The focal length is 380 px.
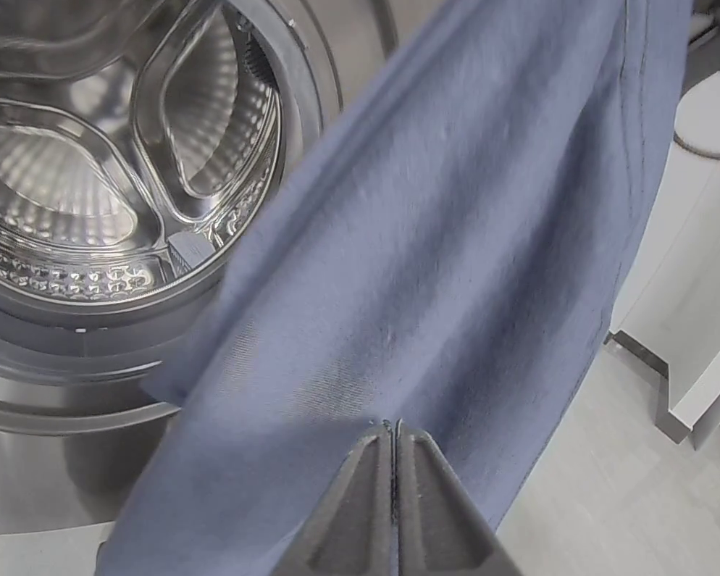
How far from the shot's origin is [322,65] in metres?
0.238

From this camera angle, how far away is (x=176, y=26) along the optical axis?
0.384 m

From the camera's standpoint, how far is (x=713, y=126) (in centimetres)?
155.1

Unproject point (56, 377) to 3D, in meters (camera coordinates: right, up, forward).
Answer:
(-0.245, -0.081, 0.261)

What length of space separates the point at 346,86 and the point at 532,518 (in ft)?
3.020

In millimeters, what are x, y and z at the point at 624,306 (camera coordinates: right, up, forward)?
(1688, -165, 2104)

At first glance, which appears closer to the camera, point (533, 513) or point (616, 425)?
point (533, 513)

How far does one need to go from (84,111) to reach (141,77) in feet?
0.278

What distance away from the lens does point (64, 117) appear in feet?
1.213

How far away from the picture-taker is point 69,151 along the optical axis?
399 millimetres

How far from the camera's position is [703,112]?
5.148ft

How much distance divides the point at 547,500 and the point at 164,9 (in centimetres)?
120.3

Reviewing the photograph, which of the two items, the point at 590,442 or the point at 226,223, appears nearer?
the point at 226,223

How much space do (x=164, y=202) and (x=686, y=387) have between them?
6.735ft

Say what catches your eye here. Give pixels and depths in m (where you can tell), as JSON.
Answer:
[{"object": "drum", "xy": [83, 140], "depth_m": 0.402}, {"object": "garment", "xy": [442, 253]}]

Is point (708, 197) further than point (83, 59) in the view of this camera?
Yes

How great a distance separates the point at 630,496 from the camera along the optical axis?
922 millimetres

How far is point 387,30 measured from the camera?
23.7 cm
